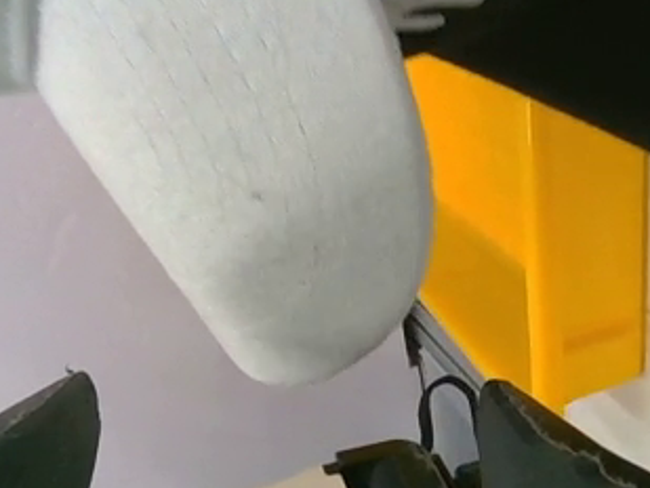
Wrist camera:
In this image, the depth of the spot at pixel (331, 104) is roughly 0.11 metres.
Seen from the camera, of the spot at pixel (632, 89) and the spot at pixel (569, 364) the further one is the spot at pixel (569, 364).
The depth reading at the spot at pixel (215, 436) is 0.83 metres.
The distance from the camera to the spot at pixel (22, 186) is 0.73 metres.
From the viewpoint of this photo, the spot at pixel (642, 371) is 0.40 metres away.
